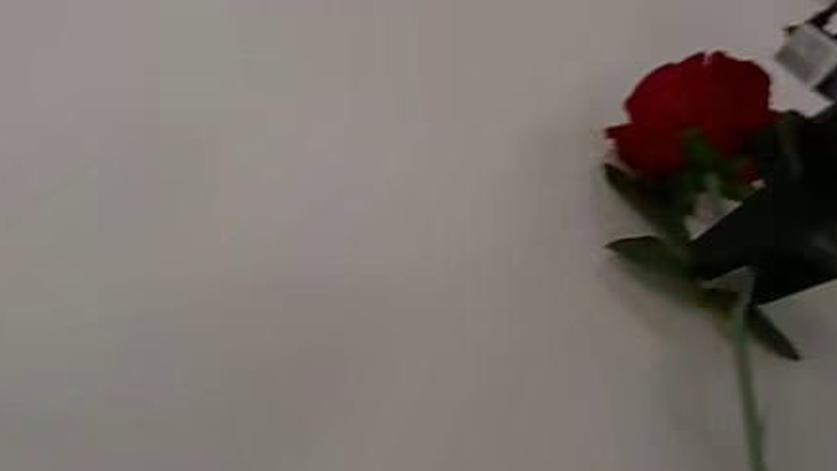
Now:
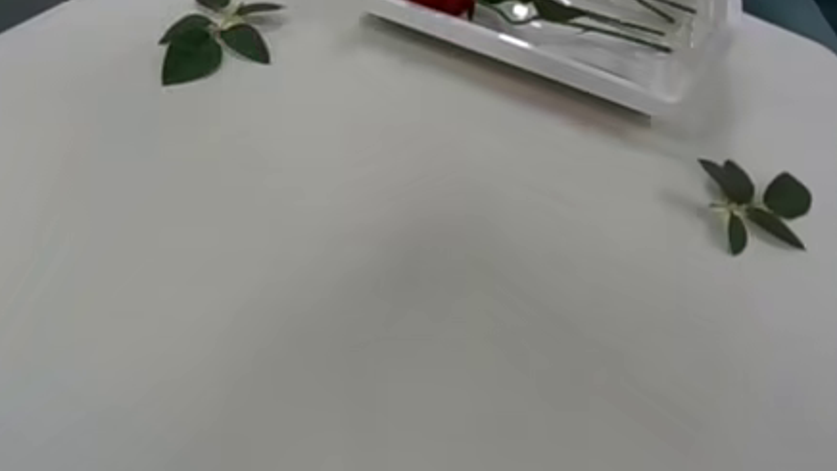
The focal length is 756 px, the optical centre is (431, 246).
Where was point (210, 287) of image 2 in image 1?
[523, 114]
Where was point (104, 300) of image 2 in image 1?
[420, 101]
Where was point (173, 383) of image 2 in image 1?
[488, 199]
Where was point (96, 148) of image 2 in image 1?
out of view
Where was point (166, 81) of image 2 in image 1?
out of view
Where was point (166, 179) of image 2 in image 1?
out of view
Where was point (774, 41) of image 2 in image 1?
out of view
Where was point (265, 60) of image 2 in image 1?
out of view
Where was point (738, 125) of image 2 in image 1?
out of view
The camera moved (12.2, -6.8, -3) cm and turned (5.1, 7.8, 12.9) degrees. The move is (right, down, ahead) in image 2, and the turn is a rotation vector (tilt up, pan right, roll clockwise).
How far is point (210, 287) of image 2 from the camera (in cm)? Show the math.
In image 1: (523, 114)
Lens distortion: small
Without the rotation = (523, 114) rotated by (-5.1, -7.8, -12.9) degrees = (396, 177)
Shift in x = 396 - 210 = 186 px
Pixels from centre = 396 - 431 = -35 px
Depth = (focal length · move right - pixels from centre · move ahead) / shift = (756 · 12.2 - (-35) · (-3)) / 186 = (9223.2 - 105) / 186 = 9118.2 / 186 = 49.0 cm
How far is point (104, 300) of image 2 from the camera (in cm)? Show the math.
In image 1: (420, 101)
Lens distortion: small
Without the rotation = (420, 101) rotated by (-5.1, -7.8, -12.9) degrees = (293, 185)
Shift in x = 293 - 104 = 189 px
Pixels from centre = 293 - 431 = -138 px
Depth = (focal length · move right - pixels from centre · move ahead) / shift = (756 · 12.2 - (-138) · (-3)) / 189 = (9223.2 - 414) / 189 = 8809.2 / 189 = 46.6 cm
